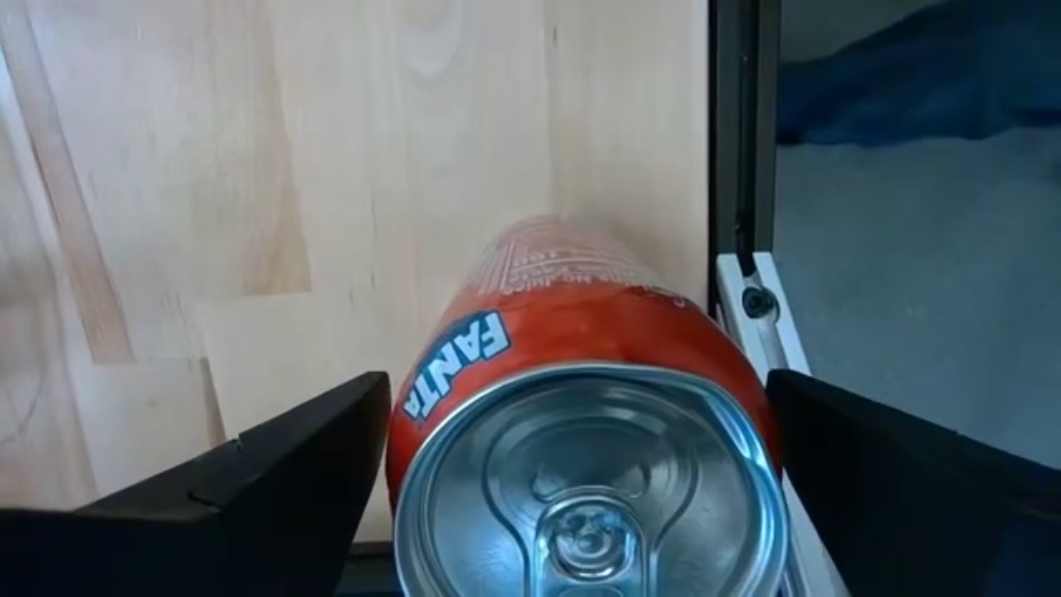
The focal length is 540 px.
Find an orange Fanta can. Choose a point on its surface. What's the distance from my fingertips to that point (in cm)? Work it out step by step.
Where the fingertips would meet: pixel (584, 396), depth ≈ 11.0 cm
Orange Fanta can: pixel (564, 334), depth ≈ 7.2 cm
Forward = object depth − fingertip depth = 7.2 − 11.0 = -3.8 cm
Right of the fingertips ≈ -0.6 cm
Down from the fingertips ≈ -1.5 cm
Distance = √(forward² + right² + down²) = √((-3.8)² + (-0.6)² + (-1.5)²) = 4.1 cm
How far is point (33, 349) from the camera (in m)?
0.198
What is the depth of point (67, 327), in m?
0.196
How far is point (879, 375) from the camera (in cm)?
111.1
